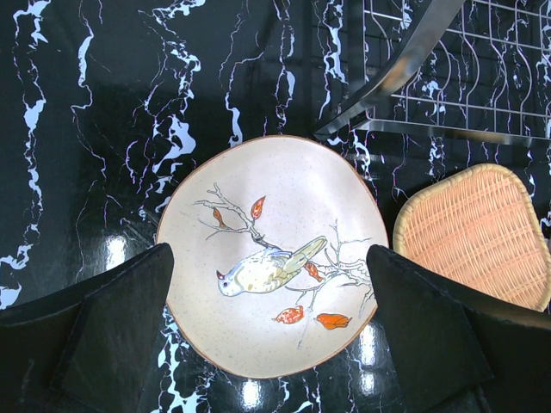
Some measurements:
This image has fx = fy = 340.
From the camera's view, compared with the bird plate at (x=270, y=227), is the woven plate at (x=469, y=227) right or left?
Right.
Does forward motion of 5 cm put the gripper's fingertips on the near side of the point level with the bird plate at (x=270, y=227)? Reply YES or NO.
YES.
